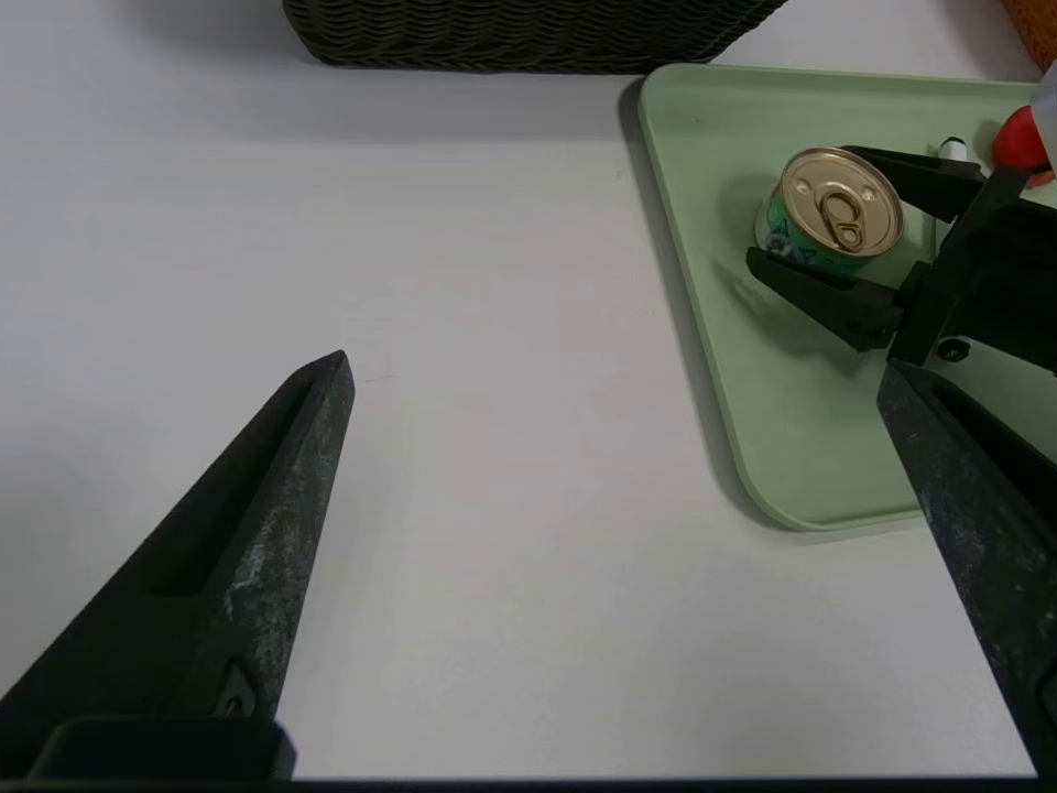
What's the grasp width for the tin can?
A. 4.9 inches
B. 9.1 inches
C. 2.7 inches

C

